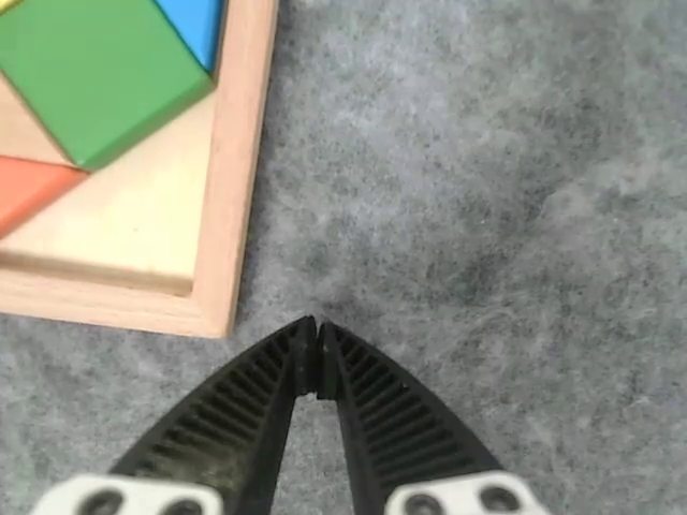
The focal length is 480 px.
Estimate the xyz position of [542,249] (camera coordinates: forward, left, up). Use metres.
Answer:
(0.131, -0.051, 0.002)

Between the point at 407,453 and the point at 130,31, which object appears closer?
the point at 407,453

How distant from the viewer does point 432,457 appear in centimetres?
8.3

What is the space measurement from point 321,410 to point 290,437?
0.44 inches

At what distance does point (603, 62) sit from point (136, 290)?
13.1 centimetres

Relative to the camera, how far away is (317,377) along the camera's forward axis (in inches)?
4.75

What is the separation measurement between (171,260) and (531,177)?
0.096 meters

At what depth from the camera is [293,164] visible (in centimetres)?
12.5

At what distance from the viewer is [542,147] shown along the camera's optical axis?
0.423 feet

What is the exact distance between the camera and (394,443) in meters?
0.086

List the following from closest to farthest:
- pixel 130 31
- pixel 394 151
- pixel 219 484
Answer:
pixel 219 484 < pixel 130 31 < pixel 394 151

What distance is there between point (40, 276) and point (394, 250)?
8.6cm

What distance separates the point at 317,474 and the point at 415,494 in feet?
0.223

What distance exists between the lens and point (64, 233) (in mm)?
119

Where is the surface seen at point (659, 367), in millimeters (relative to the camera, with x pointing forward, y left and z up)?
(138, -87, -31)

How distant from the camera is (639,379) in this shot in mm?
138

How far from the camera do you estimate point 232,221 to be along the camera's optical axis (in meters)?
0.115

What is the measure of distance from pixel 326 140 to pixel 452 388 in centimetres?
7.5

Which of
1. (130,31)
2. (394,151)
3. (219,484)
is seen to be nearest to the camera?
(219,484)

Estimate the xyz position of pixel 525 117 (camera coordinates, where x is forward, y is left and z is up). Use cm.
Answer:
(12.8, -4.5, 3.7)

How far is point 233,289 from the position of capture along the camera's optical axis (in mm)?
117

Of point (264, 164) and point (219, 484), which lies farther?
point (264, 164)

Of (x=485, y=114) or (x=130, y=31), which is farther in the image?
(x=485, y=114)
